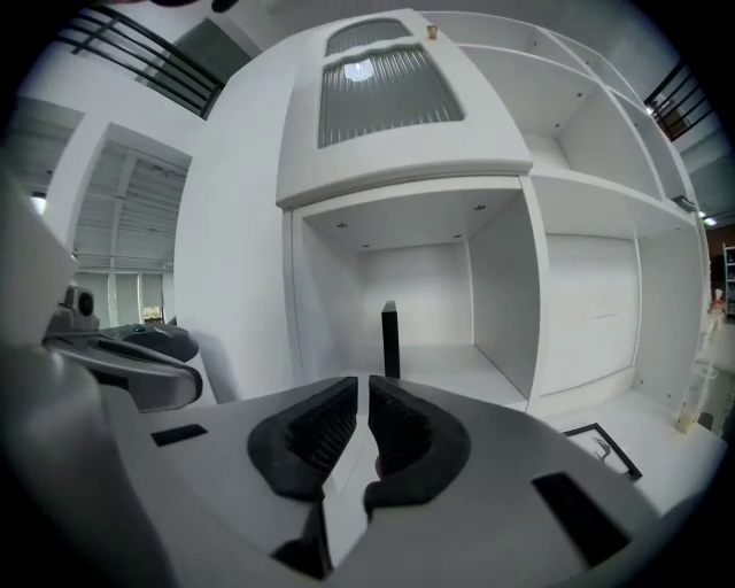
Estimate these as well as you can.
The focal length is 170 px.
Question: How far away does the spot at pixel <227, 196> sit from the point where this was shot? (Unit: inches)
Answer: ~23.1 in

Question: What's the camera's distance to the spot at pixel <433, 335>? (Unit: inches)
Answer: ~15.0 in

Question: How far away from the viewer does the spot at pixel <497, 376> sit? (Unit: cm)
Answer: ~19.8 cm

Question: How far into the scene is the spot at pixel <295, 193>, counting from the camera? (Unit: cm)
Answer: ~18.0 cm

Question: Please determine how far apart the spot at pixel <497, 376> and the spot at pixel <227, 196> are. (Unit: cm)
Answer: ~104.0 cm

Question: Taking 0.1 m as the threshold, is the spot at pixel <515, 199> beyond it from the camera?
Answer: yes

